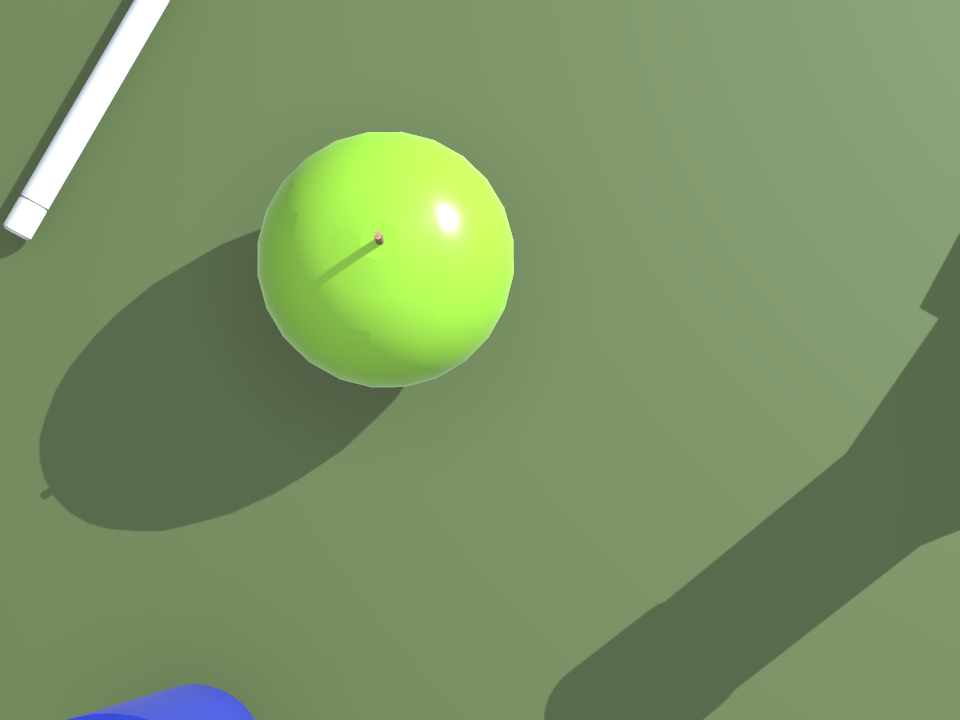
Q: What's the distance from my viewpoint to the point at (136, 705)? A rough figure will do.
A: Close to 0.37 m.
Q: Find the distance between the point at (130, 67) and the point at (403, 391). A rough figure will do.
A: About 0.15 m, straight-line.
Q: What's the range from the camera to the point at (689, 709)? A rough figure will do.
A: 0.46 m or so.
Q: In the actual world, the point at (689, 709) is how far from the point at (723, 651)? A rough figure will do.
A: Approximately 0.02 m.
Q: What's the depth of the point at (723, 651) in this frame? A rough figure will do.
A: It's 0.46 m away.
